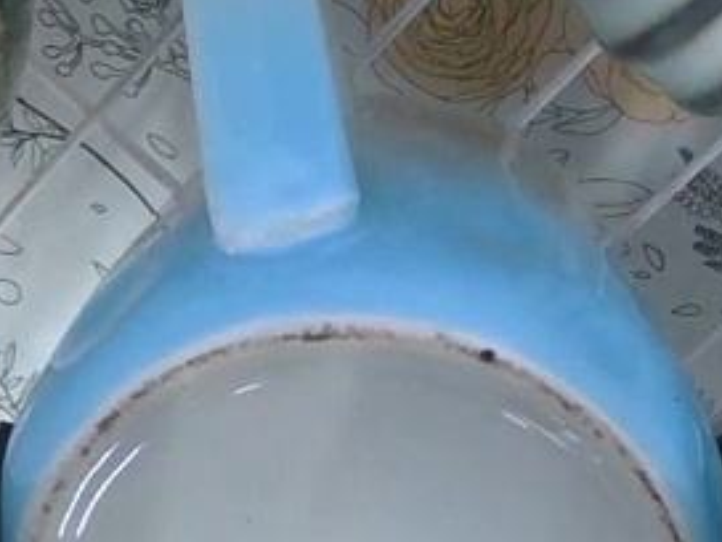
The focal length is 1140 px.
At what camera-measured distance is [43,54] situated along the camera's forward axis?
0.236 metres

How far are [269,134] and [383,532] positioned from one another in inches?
1.52

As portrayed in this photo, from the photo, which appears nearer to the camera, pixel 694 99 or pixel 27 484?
pixel 27 484

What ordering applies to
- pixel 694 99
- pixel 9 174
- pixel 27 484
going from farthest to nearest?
pixel 9 174
pixel 694 99
pixel 27 484

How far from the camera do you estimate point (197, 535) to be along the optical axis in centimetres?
10.6

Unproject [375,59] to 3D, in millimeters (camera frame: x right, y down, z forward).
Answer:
(3, -43, 233)

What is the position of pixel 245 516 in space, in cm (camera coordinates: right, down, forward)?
(-1.1, 2.3, 10.5)

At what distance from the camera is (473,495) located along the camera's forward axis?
0.338ft

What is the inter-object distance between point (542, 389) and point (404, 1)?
144 millimetres

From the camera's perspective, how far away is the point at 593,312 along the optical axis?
10.7 cm

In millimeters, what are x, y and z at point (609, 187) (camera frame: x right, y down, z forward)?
(52, -17, 237)

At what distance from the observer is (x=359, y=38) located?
9.13 inches

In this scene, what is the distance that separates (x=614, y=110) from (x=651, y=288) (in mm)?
39

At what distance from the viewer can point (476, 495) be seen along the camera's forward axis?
103 millimetres

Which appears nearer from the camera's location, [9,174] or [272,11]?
[272,11]

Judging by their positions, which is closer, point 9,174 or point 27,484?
point 27,484

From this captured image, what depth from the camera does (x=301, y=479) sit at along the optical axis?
0.339 feet

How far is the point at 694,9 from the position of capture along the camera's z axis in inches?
4.67

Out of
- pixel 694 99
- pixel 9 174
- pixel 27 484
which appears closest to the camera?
pixel 27 484

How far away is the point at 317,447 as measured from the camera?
0.102 metres

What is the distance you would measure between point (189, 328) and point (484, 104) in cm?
14.4

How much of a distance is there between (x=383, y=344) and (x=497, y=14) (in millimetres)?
144
